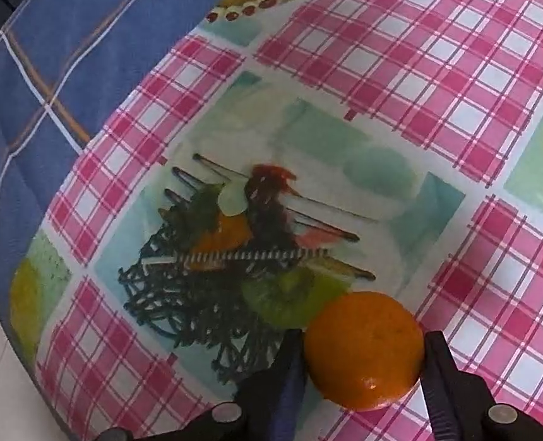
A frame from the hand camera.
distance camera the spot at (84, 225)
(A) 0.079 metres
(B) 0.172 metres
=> B
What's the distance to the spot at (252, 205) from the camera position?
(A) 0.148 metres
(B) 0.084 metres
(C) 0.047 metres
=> A
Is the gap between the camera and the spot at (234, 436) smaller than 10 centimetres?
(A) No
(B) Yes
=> B
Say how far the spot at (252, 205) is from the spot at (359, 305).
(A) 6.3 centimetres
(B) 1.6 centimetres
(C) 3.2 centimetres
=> A
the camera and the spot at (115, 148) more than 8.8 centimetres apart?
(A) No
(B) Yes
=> B
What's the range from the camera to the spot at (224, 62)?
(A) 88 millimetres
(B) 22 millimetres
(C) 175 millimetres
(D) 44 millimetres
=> C
